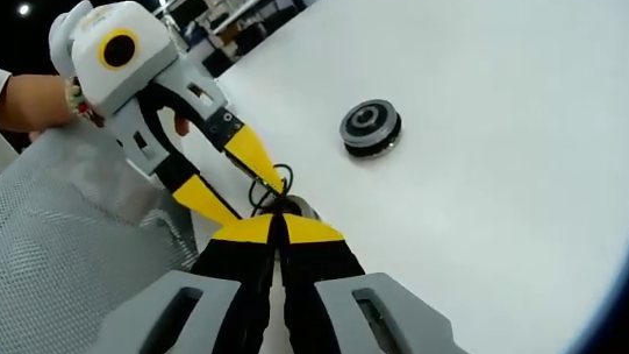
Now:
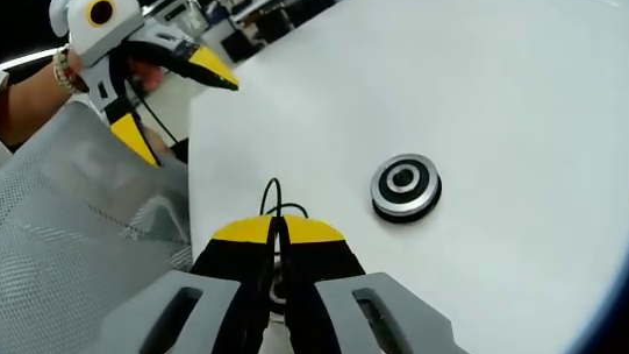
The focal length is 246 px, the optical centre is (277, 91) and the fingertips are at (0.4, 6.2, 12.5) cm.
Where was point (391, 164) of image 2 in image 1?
[355, 110]
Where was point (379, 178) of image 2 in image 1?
[346, 122]
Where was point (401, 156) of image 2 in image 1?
[364, 103]
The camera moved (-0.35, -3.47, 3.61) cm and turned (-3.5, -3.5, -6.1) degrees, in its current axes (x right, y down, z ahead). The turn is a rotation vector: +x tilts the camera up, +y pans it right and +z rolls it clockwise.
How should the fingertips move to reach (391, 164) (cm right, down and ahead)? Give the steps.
Same point in image 1: (355, 110)
Lens distortion: too large to triangulate
Estimated depth ≈ 13.6 cm
Right of the camera ≈ 7.0 cm
Down from the camera ≈ 4.5 cm
From the fingertips = (right, down, depth) - fingertips = (7.0, 4.5, 13.6) - (0.4, 6.2, 12.5) = (6.6, -1.7, 1.1) cm
Would closing now pinch that exact spot? no
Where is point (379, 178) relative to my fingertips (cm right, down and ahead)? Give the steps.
Same point in image 1: (346, 122)
Lens distortion: too large to triangulate
Estimated depth ≈ 13.3 cm
Right of the camera ≈ 6.1 cm
Down from the camera ≈ 5.3 cm
From the fingertips = (right, down, depth) - fingertips = (6.1, 5.3, 13.3) - (0.4, 6.2, 12.5) = (5.7, -0.9, 0.8) cm
Would closing now pinch that exact spot? no
